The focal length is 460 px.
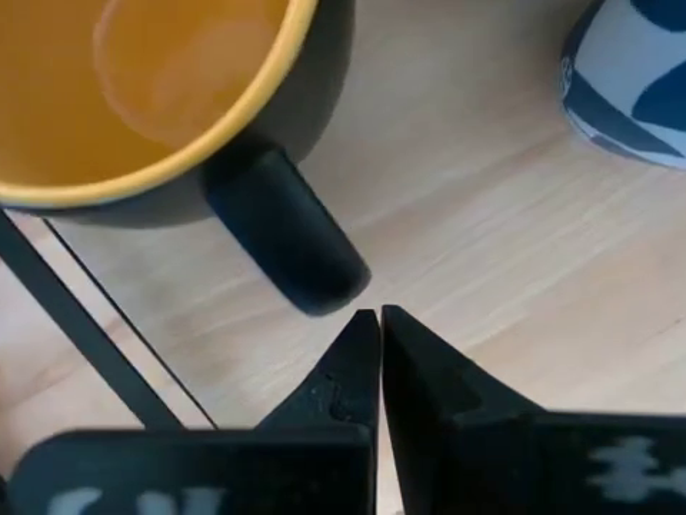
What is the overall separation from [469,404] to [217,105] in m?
0.140

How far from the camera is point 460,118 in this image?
181 millimetres

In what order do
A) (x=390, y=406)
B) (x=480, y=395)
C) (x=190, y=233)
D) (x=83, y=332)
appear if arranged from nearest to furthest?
(x=480, y=395) → (x=390, y=406) → (x=83, y=332) → (x=190, y=233)

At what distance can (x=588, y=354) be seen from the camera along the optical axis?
0.660 feet

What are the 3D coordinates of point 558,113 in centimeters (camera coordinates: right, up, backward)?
(8.5, 5.7, -18.4)

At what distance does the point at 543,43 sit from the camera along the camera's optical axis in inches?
7.02

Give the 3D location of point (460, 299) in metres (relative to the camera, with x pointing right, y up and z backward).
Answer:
(0.049, -0.018, -0.192)

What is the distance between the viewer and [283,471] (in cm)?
3.5

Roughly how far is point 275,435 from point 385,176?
0.510ft

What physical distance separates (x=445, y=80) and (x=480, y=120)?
2.1 centimetres

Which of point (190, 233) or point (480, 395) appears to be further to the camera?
point (190, 233)

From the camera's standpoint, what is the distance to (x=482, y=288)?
0.631ft

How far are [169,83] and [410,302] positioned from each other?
0.410 ft

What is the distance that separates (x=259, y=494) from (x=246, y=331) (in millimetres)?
155

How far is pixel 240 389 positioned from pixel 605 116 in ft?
0.541

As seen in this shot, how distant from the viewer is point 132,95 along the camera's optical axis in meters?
0.161

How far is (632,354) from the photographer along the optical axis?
0.203 m

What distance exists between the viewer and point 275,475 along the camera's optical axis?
35 millimetres

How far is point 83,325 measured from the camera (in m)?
0.148

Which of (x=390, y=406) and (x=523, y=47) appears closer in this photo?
(x=390, y=406)

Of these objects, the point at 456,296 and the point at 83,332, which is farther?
the point at 456,296

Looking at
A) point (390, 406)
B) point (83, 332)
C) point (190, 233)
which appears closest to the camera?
point (390, 406)

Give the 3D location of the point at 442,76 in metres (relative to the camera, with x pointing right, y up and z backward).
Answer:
(0.038, 0.070, -0.178)
